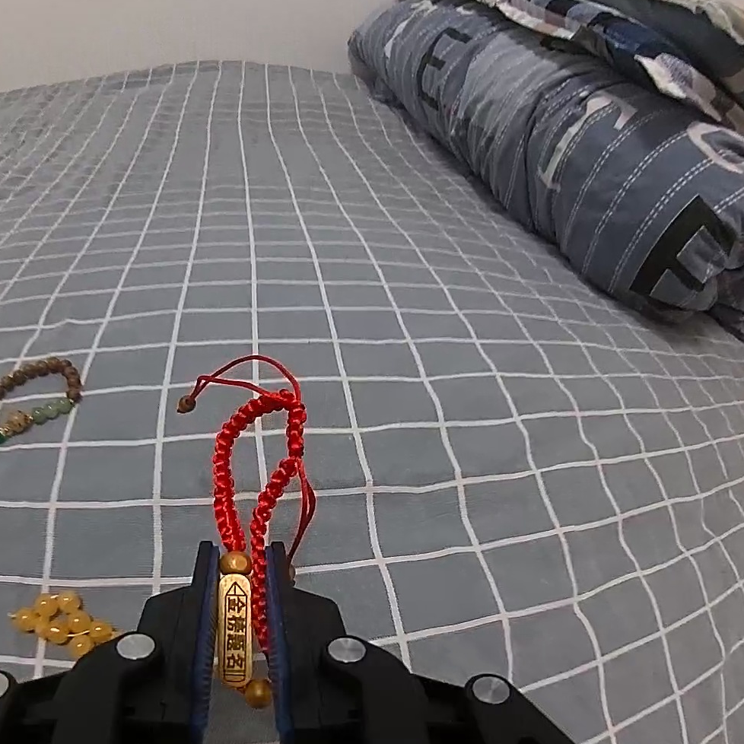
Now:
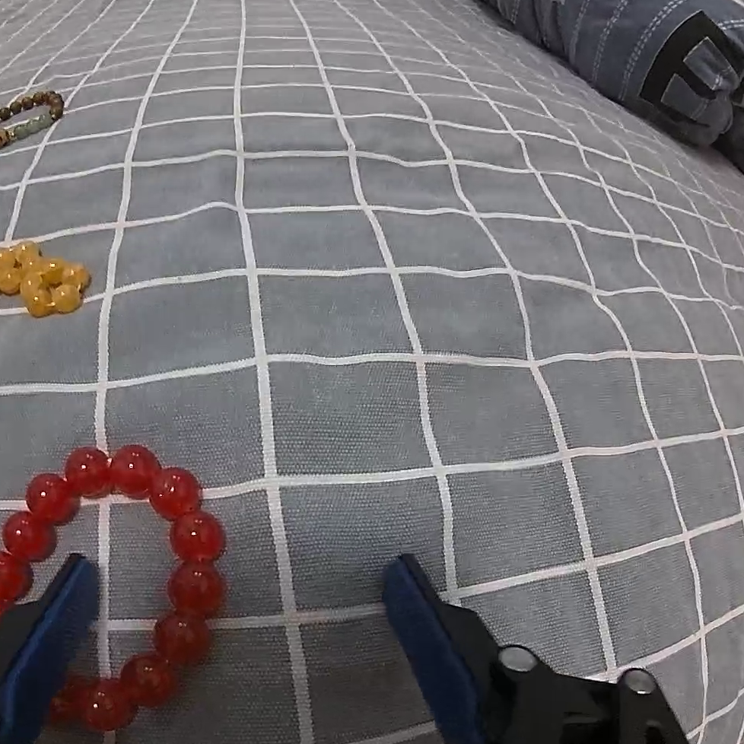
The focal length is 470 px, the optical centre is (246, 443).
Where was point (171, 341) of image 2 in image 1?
[217, 721]
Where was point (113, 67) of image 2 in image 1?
[126, 319]
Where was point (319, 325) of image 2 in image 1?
hidden
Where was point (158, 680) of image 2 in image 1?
out of view
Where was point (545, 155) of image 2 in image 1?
[546, 443]
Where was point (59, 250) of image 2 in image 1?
[100, 603]
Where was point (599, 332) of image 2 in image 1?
[573, 647]
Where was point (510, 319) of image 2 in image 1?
[496, 664]
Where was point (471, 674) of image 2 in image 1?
on the gripper
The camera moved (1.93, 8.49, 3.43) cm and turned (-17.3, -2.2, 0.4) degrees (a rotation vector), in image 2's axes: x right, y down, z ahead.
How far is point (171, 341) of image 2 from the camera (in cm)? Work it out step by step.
Same point in image 1: (217, 721)
Lens distortion: too large to triangulate
Depth by eye ≈ 14.2 cm
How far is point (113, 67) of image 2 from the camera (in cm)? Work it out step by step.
Same point in image 1: (126, 319)
Lens distortion: too large to triangulate
Depth by eye ≈ 22.8 cm
